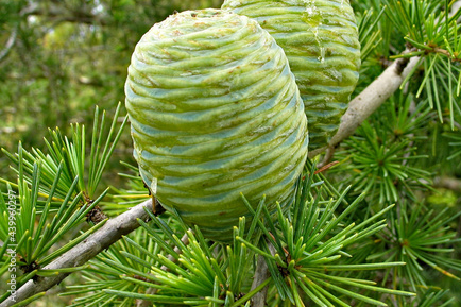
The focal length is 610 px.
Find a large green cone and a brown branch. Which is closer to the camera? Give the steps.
Large green cone: pixel (215, 118), depth: about 20.0 cm
Brown branch: pixel (393, 83), depth: about 29.1 cm
Compare the depths: 20.0 < 29.1
Answer: large green cone
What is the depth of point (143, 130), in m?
0.207
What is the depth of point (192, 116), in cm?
20.0
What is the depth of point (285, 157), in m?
0.210
